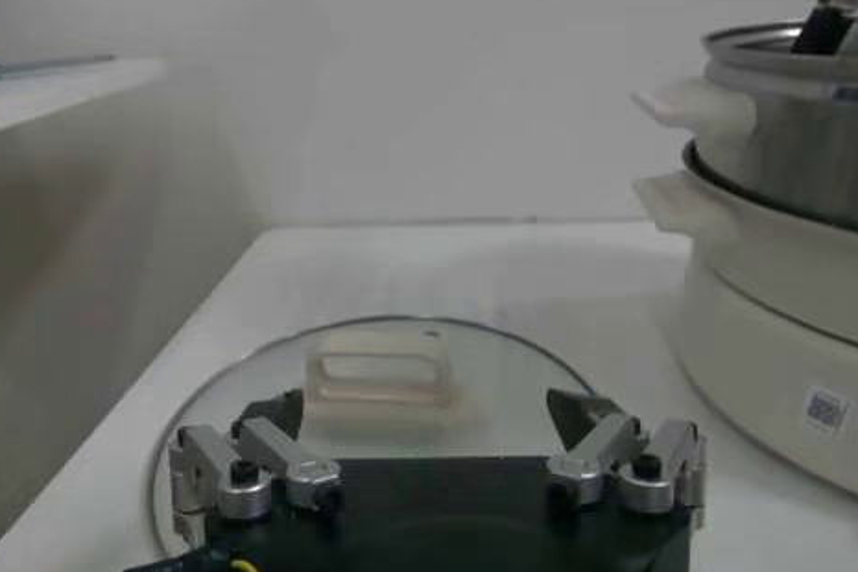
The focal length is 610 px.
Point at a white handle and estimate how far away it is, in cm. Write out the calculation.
Location: (694, 106)
Endpoints: (652, 92), (752, 124)
Span in the image = sqrt((752 - 652)^2 + (124 - 92)^2) = 105 px
True span ≈ 5.8 cm
Distance from the camera = focal length * true span / span in the image = 610 * 5.8 / 105 = 33.7 cm
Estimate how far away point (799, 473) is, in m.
0.33
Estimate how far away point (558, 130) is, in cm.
65.7
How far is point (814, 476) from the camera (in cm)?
32.7
